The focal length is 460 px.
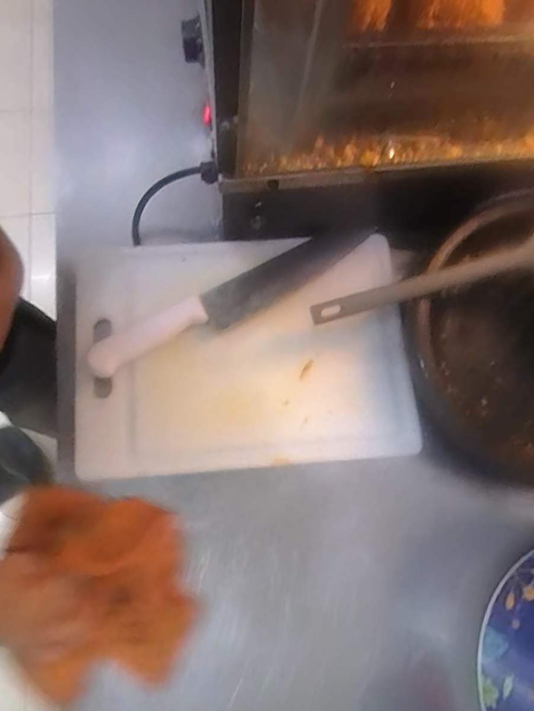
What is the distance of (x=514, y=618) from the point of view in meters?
0.406

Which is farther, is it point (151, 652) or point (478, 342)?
point (478, 342)

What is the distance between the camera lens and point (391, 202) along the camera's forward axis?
48.9 centimetres

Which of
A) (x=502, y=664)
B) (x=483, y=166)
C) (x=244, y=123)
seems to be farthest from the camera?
(x=483, y=166)

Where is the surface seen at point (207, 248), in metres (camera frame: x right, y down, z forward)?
(-0.069, -0.120, 0.506)

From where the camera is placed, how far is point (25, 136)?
140.5cm

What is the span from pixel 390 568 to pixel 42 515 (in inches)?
13.99

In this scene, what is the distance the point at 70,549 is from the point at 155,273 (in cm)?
28.4

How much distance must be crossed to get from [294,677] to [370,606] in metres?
0.100

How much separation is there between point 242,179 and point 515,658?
45.6cm

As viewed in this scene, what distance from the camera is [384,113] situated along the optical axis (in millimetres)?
395

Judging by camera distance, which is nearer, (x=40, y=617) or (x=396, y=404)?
(x=40, y=617)

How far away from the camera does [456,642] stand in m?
0.513

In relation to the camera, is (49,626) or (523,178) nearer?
(49,626)

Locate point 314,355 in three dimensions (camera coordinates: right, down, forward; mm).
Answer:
(48, -1, 486)

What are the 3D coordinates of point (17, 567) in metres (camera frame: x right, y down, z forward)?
(-0.211, 0.178, 0.381)

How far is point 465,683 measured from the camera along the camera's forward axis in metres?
0.508

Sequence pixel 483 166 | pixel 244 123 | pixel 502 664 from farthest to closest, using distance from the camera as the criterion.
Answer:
pixel 483 166 > pixel 502 664 > pixel 244 123

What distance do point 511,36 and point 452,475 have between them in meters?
0.399

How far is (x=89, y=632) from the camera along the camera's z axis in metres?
0.400

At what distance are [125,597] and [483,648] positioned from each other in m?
0.316

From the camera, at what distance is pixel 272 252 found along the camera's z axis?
506 millimetres

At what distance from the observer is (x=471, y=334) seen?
485 mm
